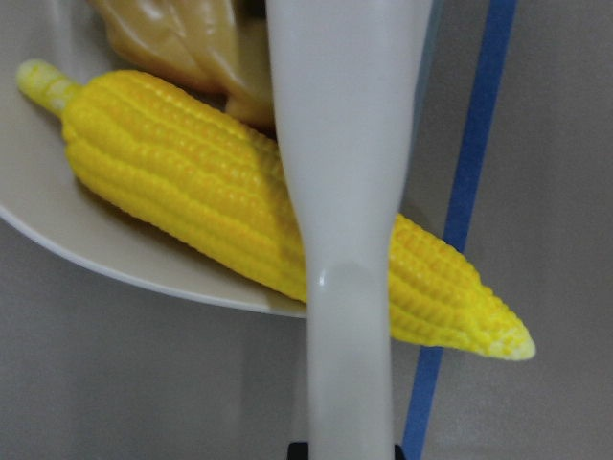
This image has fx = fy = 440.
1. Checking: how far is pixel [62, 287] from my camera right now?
0.210 m
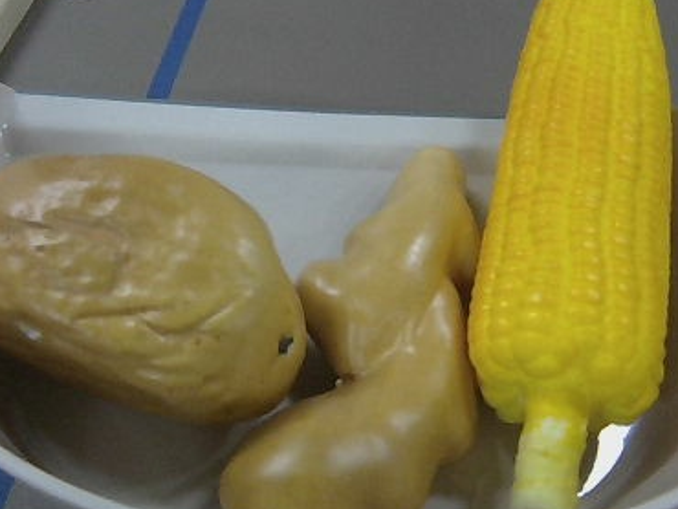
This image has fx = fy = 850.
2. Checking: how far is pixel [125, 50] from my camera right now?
0.399 m
